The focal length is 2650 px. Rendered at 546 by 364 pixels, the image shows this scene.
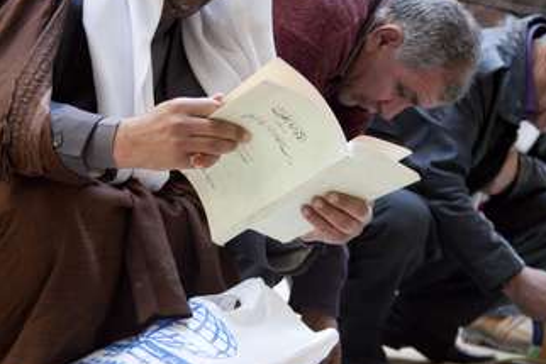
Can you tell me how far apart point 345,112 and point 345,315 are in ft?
2.65

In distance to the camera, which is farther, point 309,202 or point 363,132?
point 363,132

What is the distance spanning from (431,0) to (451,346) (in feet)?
5.45

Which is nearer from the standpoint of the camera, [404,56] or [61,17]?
[61,17]

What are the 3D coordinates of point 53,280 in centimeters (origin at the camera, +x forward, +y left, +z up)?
(427, 35, -16)

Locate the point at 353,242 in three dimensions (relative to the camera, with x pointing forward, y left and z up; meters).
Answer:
(6.35, -0.19, -0.15)

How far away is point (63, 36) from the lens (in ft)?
14.5

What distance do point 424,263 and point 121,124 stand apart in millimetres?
2834

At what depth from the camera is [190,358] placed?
4.19 meters

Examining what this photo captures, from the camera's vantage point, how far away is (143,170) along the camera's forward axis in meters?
4.51

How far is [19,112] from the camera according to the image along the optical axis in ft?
13.5

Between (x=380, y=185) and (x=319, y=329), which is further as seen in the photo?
(x=319, y=329)

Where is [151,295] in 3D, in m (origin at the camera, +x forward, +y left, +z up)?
(4.33, 0.20, -0.19)

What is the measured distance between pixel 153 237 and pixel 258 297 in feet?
0.77

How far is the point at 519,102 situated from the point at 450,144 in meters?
0.29

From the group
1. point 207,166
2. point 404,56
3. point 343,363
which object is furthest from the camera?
point 343,363

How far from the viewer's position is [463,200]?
6.41m

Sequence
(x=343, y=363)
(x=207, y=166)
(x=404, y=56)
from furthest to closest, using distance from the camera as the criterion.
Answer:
1. (x=343, y=363)
2. (x=404, y=56)
3. (x=207, y=166)

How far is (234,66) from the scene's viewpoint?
4872 millimetres

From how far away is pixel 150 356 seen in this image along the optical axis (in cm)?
415

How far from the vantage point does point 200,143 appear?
3.98 m

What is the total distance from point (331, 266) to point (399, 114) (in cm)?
81

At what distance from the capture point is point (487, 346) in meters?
7.90
